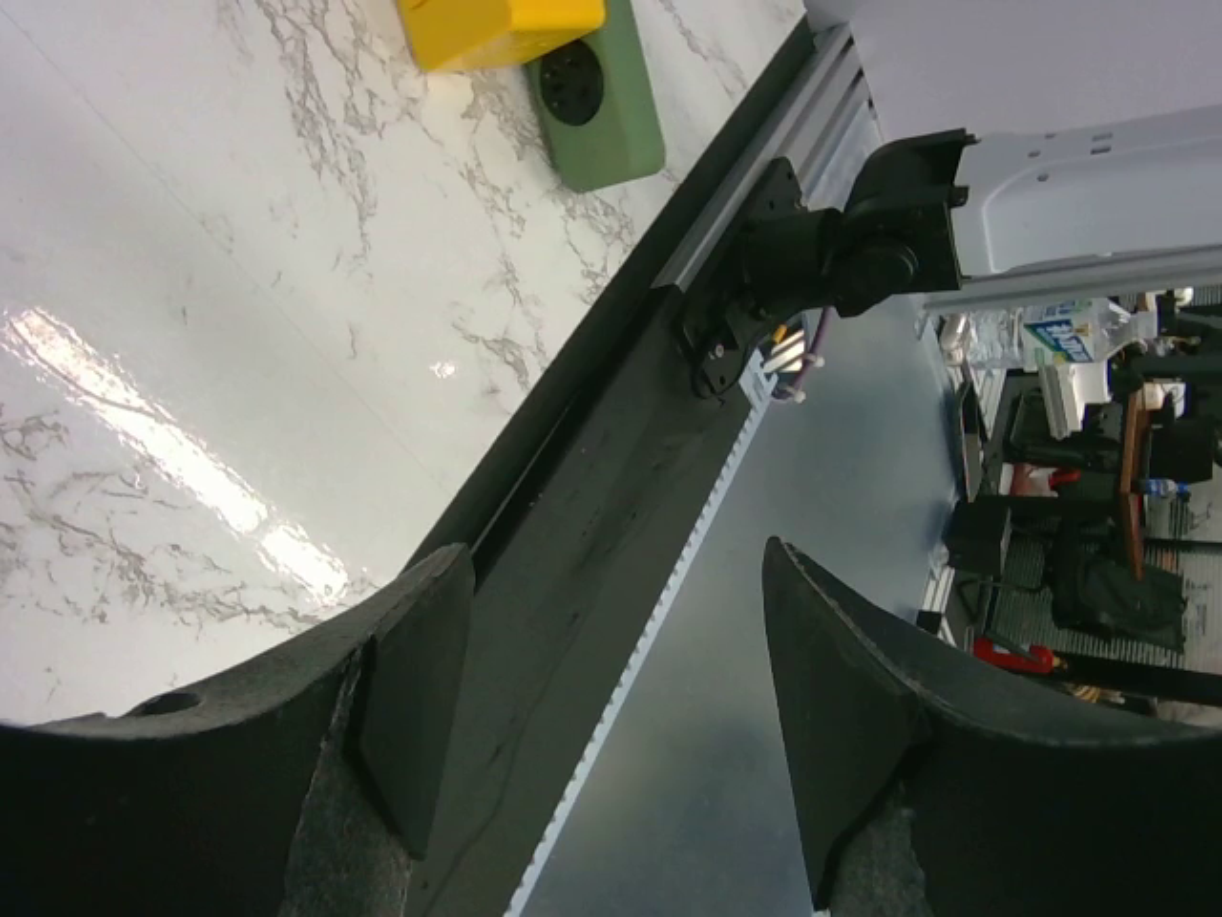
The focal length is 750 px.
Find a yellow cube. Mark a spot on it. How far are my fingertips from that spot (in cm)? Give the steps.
Where the fingertips would meet: at (613, 554), depth ≈ 14.9 cm
Yellow cube: at (455, 33), depth ≈ 29.8 cm
Ahead = object depth - fingertip depth = 29.8 - 14.9 = 14.9 cm
Right of the fingertips ≈ -6.5 cm
Down from the fingertips ≈ -19.1 cm
Straight-line distance = √(ahead² + right² + down²) = √(14.9² + (-6.5)² + (-19.1)²) = 25.1 cm
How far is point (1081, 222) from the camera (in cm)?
37.6
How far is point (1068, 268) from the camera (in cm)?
72.2
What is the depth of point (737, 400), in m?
0.508
